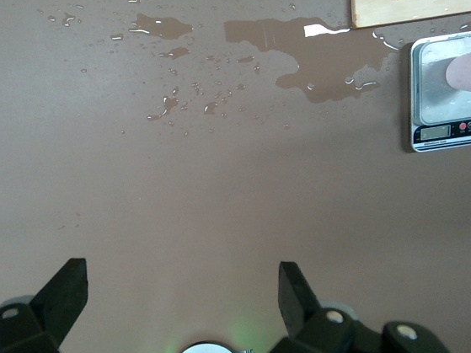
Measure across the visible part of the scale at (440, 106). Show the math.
True span ≈ 20.1 cm
Edges: (440, 35), (440, 148)
Span in the image = 148 - 35 = 113 px
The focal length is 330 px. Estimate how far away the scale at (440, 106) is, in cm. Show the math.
Distance from the camera = focal length × true span / span in the image = 330 × 20.1 / 113 = 58.7 cm
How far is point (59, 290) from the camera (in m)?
0.121
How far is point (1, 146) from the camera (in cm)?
60.9
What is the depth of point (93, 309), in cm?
69.0
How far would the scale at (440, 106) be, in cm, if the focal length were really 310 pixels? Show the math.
Distance from the camera = focal length × true span / span in the image = 310 × 20.1 / 113 = 55.1 cm
